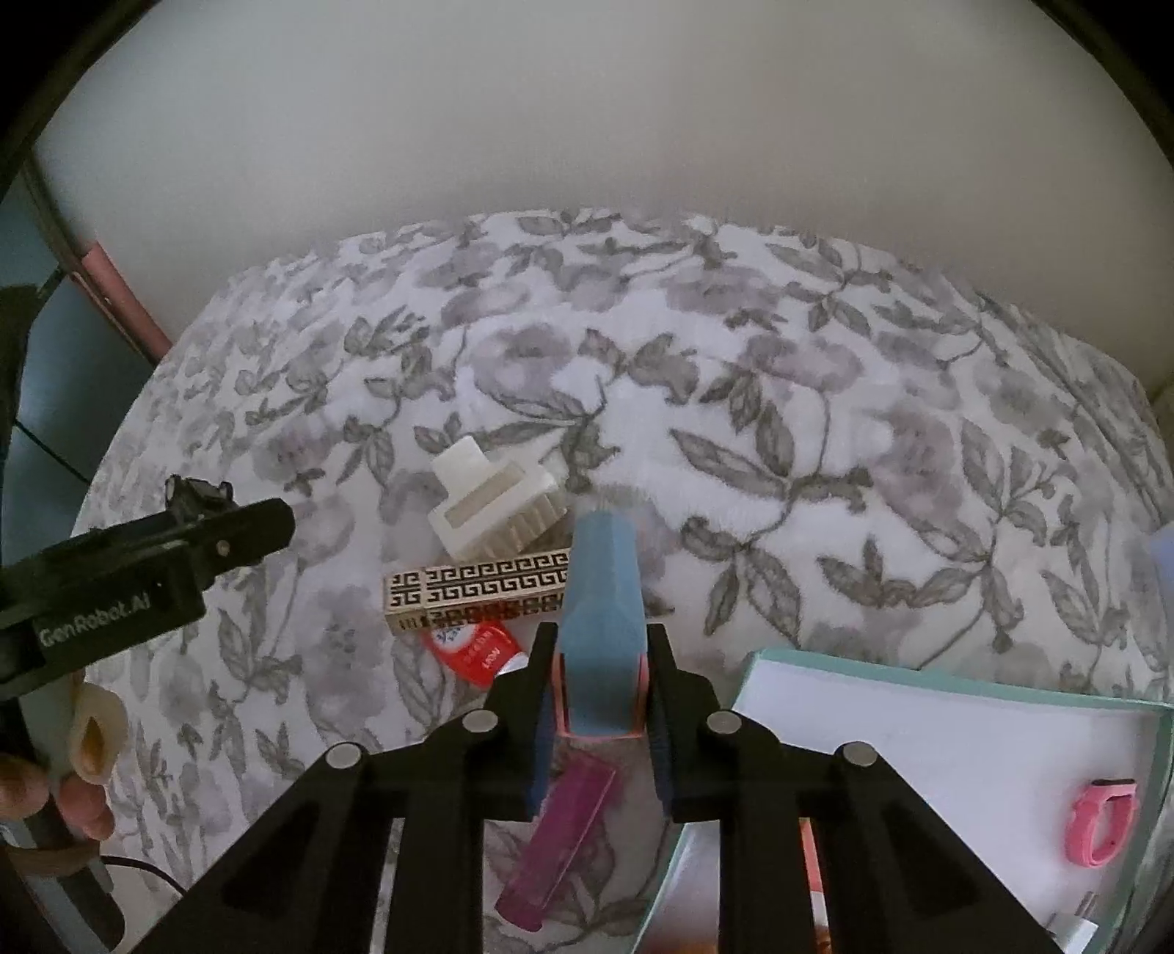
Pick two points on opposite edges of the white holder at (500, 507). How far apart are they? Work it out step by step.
Actual span ~ 4.8 cm
Edges: (439, 537), (529, 462)
Span in the image = sqrt((529 - 439)**2 + (537 - 462)**2) = 117 px
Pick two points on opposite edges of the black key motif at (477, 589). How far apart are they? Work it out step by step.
Actual span ~ 2.2 cm
Edges: (474, 564), (482, 621)
Span in the image = sqrt((482 - 474)**2 + (621 - 564)**2) = 58 px
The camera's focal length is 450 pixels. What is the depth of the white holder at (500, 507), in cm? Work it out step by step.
Depth = focal length * actual span / span in the image = 450 * 4.8 / 117 = 18.5 cm
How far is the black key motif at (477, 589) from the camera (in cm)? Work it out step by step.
Depth = focal length * actual span / span in the image = 450 * 2.2 / 58 = 17.1 cm
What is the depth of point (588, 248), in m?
0.295
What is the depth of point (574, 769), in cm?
14.7
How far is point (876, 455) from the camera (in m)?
0.183
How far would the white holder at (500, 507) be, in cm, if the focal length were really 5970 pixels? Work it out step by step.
Depth = focal length * actual span / span in the image = 5970 * 4.8 / 117 = 244.9 cm
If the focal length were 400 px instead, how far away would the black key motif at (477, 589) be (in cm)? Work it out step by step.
Depth = focal length * actual span / span in the image = 400 * 2.2 / 58 = 15.2 cm
